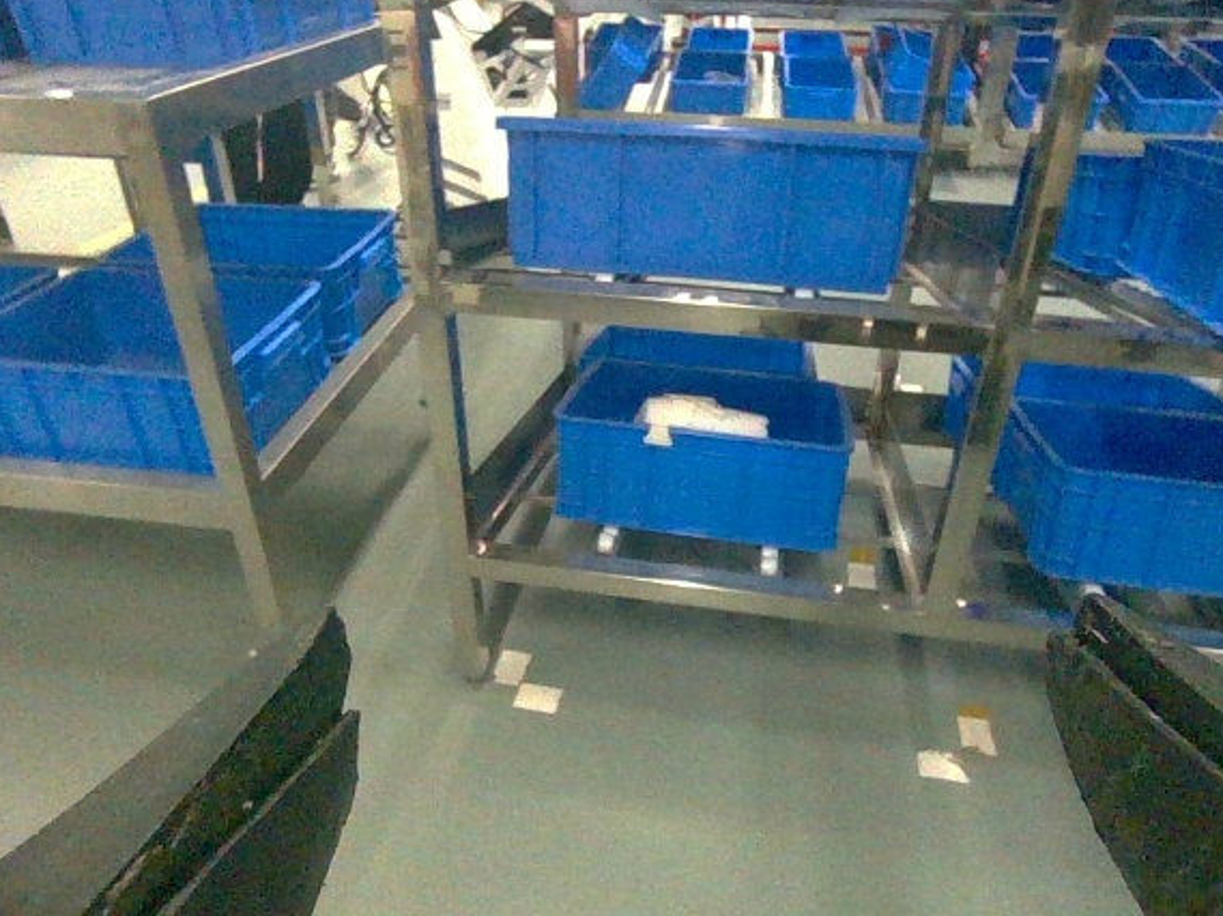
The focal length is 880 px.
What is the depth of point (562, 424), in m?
1.237
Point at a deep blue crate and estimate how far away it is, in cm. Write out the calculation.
Position in the image: (770, 491)
Edges: (559, 438), (845, 469)
Apparent span = √((845 - 559)² + (469 - 438)²) = 288 px
Physical span ≈ 39.9 cm
Depth = focal length × physical span / apparent span = 880 × 39.9 / 288 = 121.9 cm
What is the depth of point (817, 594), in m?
1.172
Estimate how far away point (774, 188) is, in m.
0.958
